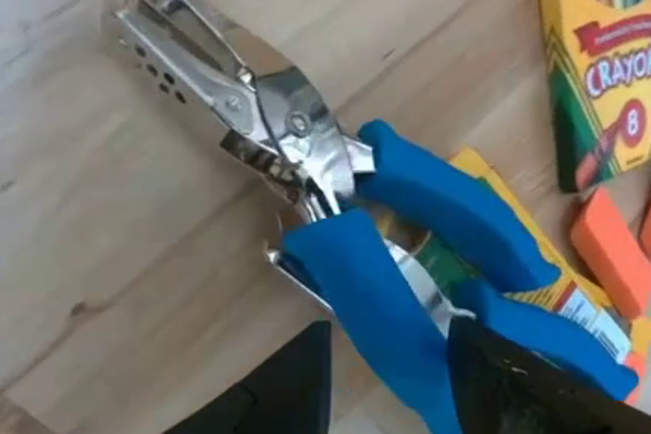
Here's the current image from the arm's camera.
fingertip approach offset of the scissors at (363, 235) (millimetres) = 10
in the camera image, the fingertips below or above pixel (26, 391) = above
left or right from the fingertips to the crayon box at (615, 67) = right
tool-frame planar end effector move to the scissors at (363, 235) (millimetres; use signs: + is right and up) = -7, +21
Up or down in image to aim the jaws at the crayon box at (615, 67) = up
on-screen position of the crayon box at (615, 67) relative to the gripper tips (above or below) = above
